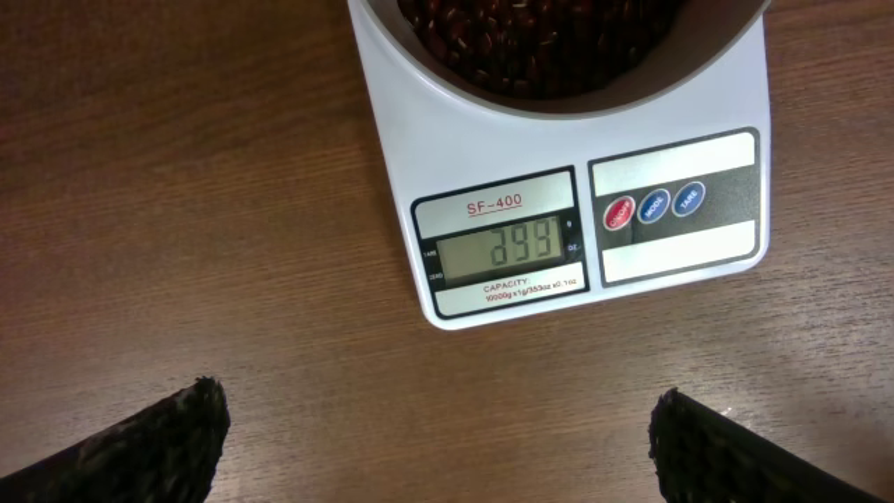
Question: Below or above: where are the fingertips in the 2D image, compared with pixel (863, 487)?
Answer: above

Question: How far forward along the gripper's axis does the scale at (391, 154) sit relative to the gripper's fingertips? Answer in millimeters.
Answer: 110 mm

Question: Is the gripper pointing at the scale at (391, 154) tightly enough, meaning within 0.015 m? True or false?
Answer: false

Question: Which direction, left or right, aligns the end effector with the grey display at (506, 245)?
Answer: right

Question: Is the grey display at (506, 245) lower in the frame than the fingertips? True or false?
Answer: false

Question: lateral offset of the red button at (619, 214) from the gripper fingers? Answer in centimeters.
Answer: 7 cm right

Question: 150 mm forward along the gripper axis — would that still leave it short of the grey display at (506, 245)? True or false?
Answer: false

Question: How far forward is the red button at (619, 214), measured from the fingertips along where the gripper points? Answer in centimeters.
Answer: 11 cm

